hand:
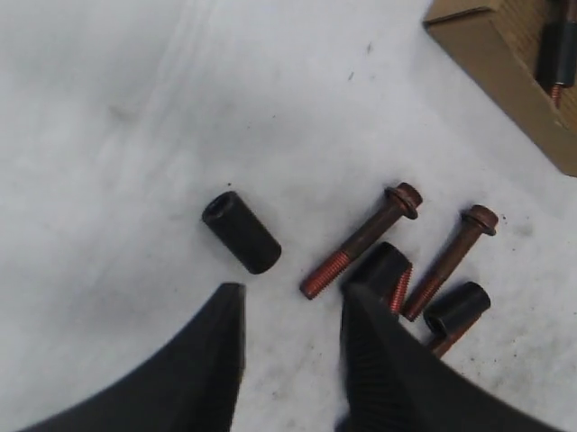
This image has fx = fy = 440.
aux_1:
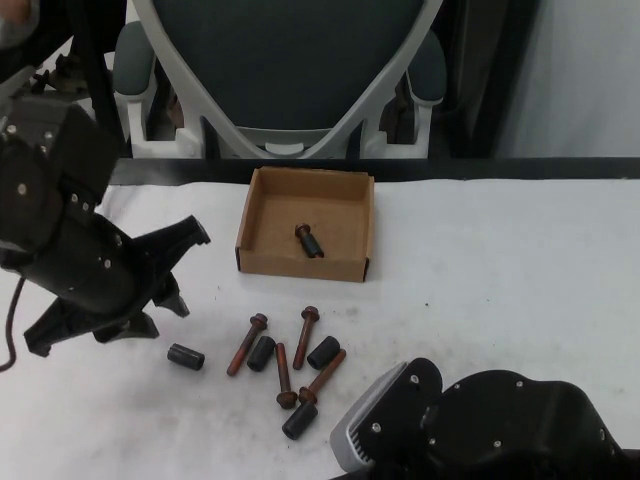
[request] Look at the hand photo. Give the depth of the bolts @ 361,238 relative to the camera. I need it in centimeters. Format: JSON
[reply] {"estimate_cm": 21.2}
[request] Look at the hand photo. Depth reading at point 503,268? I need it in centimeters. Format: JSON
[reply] {"estimate_cm": 27.2}
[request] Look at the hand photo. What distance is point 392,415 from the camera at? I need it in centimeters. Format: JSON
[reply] {"estimate_cm": 7.0}
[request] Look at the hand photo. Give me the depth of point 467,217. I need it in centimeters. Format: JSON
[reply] {"estimate_cm": 24.4}
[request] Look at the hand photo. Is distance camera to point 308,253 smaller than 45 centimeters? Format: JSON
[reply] {"estimate": true}
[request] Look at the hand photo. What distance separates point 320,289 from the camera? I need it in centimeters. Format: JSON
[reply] {"estimate_cm": 20.8}
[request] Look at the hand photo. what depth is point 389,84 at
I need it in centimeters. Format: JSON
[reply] {"estimate_cm": 21.2}
